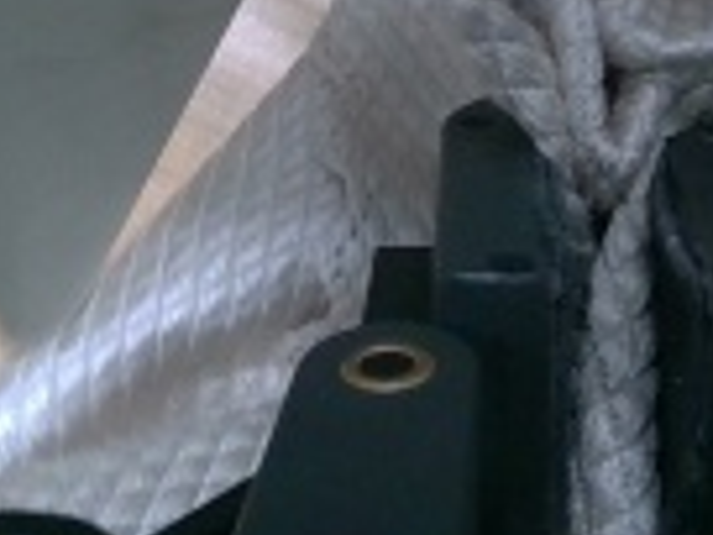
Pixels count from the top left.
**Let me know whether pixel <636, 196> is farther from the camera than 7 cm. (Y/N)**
Y

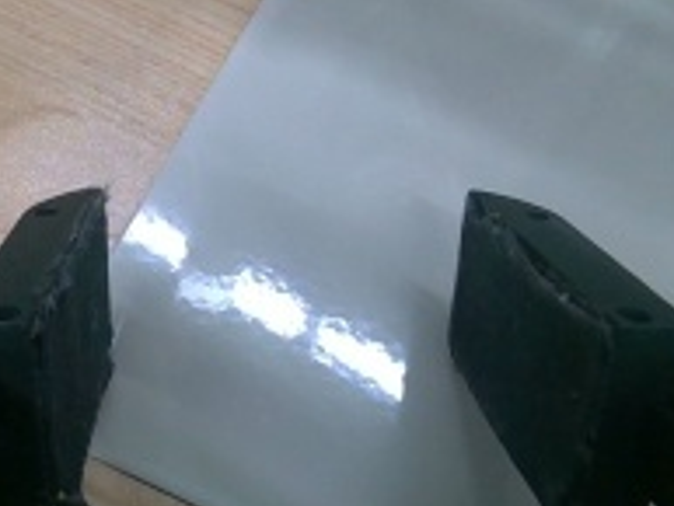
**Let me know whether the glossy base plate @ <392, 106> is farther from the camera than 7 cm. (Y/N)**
Y

